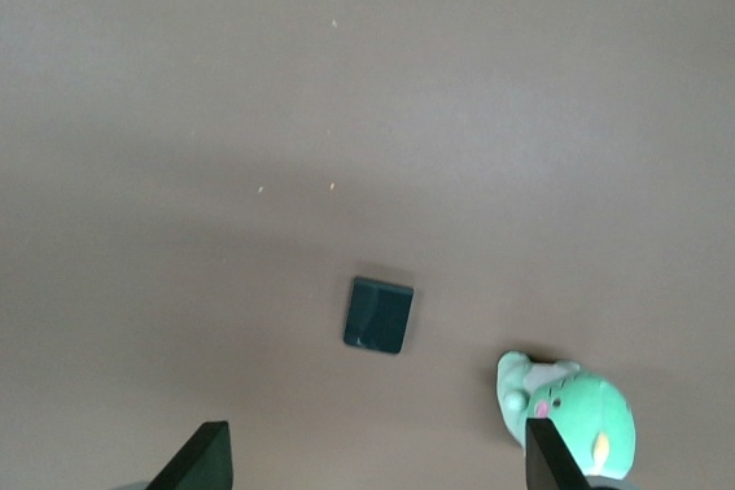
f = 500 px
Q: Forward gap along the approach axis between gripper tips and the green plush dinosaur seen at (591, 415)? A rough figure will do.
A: It's 27cm.
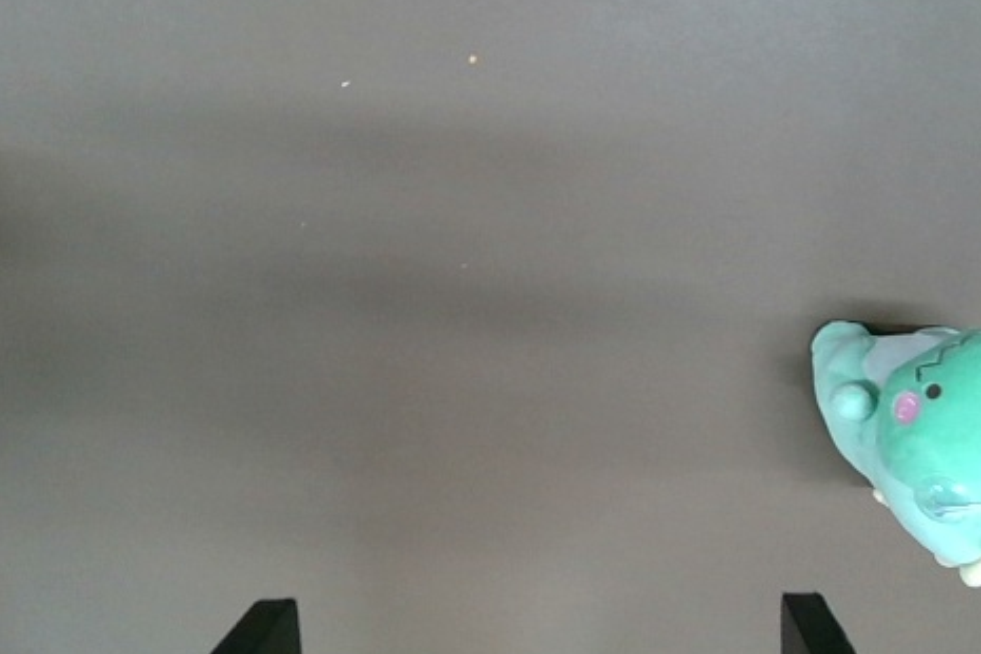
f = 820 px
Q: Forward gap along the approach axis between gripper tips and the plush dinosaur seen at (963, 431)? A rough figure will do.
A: It's 23cm.
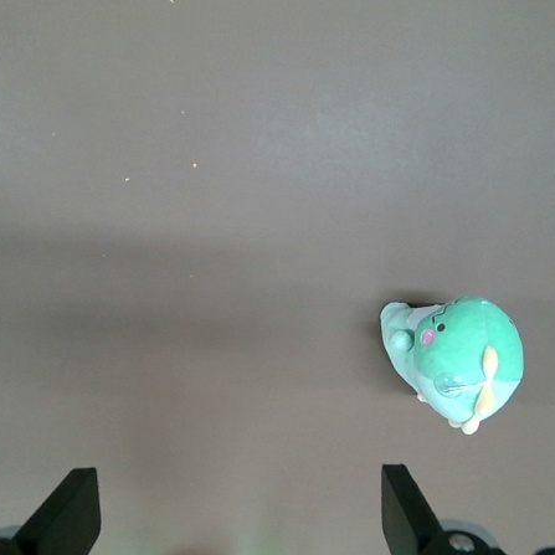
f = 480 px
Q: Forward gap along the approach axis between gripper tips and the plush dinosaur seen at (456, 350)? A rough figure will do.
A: It's 28cm.
